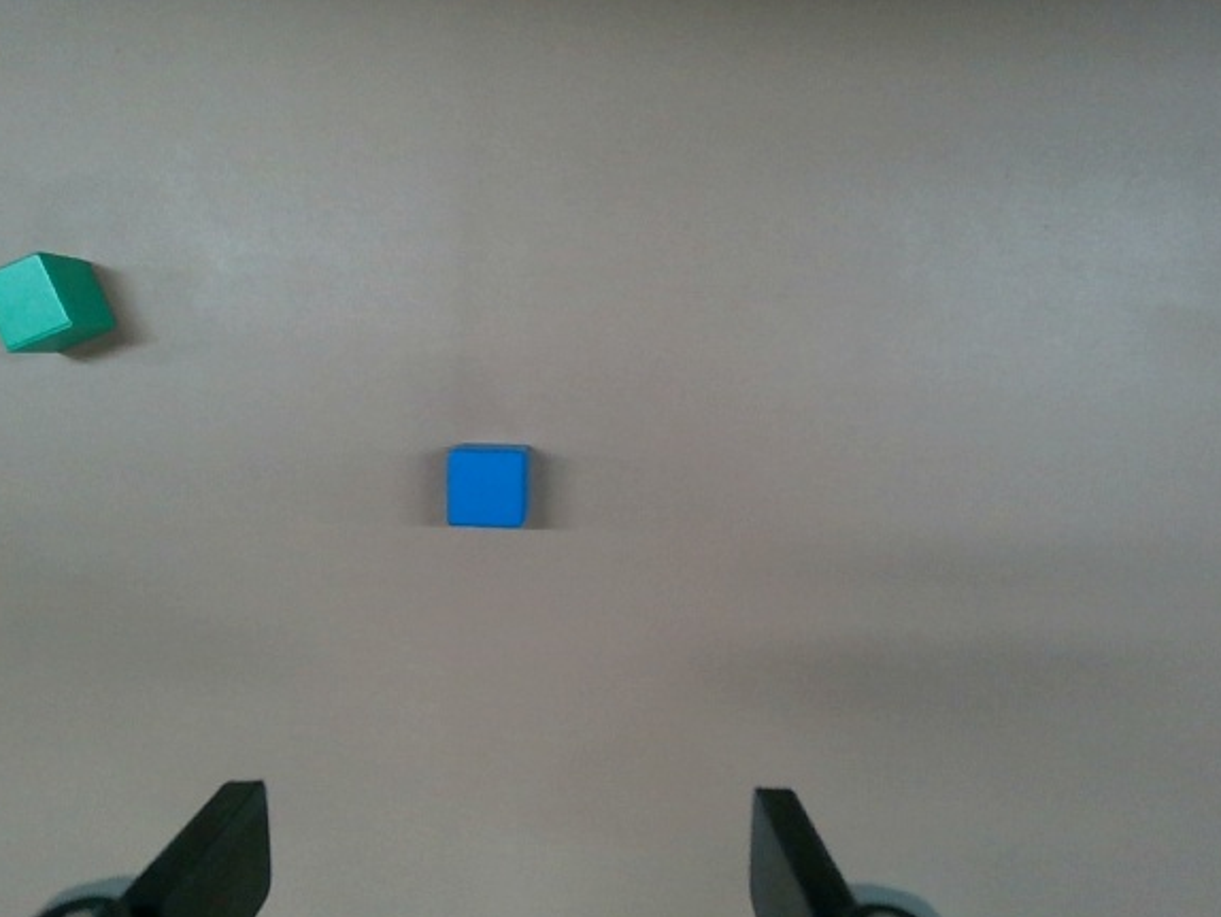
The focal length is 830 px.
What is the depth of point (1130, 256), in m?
0.536
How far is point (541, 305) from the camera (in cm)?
55.3
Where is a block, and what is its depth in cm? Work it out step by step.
Location: (45, 303)
Edges: (26, 258), (64, 350)
Size in the image = √((64 - 26)² + (350 - 258)²) = 100 px
Actual size ≈ 6.3 cm
Distance = focal length · actual size / size in the image = 830 · 6.3 / 100 = 52.3 cm
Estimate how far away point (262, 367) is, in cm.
56.7
